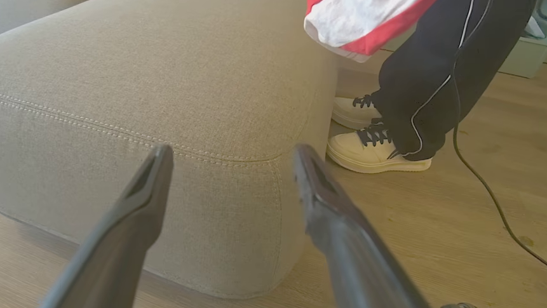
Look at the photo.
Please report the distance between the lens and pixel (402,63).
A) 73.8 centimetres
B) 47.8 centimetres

A

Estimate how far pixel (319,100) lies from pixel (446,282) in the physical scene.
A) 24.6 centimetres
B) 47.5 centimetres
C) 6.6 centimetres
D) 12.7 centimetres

B

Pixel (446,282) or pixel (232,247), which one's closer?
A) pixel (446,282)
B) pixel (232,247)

B

